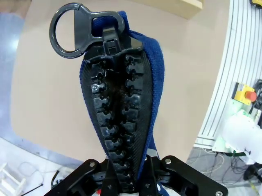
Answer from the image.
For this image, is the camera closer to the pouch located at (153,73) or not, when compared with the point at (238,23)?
yes
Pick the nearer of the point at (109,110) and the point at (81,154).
point at (109,110)
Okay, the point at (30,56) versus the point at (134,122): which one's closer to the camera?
point at (134,122)
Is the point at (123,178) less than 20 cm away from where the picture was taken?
yes
